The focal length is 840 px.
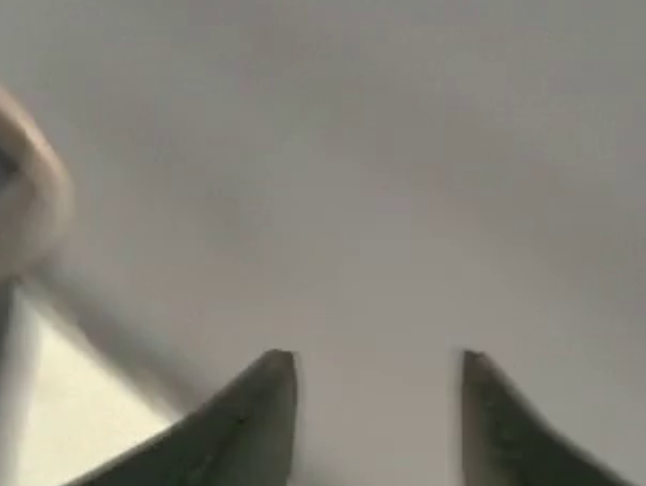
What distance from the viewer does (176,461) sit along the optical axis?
0.313 ft

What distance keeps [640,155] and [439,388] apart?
0.224 m

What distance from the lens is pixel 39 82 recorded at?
71.7 cm

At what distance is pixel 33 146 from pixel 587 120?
0.959 feet

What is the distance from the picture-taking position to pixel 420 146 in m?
0.516

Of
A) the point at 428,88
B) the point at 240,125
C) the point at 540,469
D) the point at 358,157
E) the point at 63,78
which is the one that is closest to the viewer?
the point at 540,469

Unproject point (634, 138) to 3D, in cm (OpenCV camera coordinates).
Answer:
(16.6, -5.6, 43.3)

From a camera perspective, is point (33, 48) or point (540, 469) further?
point (33, 48)

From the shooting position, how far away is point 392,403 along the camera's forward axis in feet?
2.002

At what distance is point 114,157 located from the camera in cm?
69.5

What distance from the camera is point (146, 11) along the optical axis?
61.3 centimetres

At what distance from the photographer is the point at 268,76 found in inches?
22.37

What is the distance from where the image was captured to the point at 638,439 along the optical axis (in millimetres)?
497

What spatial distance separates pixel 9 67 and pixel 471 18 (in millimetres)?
434

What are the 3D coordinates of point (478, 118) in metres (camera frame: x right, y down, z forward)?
(0.091, -0.072, 0.486)

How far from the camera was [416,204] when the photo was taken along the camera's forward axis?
1.753 feet

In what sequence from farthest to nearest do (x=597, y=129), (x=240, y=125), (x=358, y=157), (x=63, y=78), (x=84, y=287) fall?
(x=84, y=287)
(x=63, y=78)
(x=240, y=125)
(x=358, y=157)
(x=597, y=129)

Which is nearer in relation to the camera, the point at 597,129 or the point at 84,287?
the point at 597,129

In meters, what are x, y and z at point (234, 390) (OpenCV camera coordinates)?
(-0.013, 0.022, 0.125)

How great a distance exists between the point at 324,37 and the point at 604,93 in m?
0.182

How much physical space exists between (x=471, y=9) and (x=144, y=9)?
258mm

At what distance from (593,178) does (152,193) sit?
0.363 metres

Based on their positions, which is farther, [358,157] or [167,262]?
[167,262]
